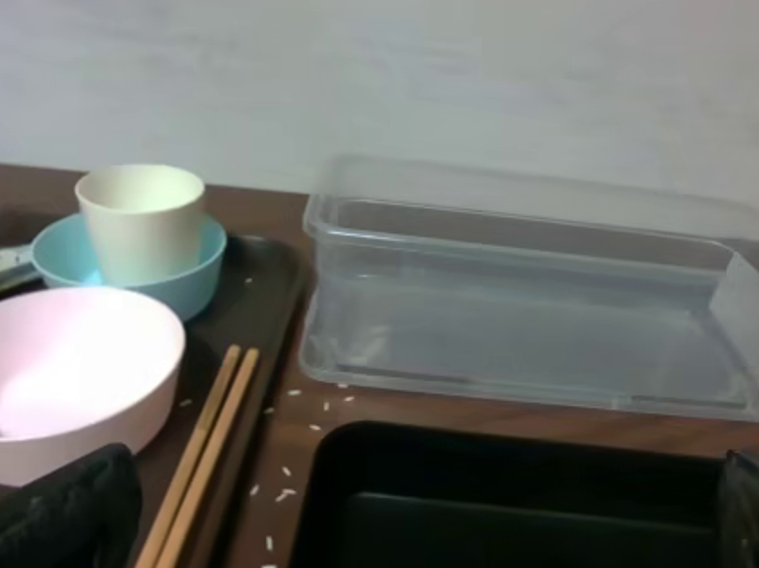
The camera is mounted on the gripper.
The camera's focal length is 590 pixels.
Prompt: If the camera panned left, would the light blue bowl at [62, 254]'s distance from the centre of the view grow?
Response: No.

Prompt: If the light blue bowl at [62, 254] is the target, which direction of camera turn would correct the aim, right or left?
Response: Left.

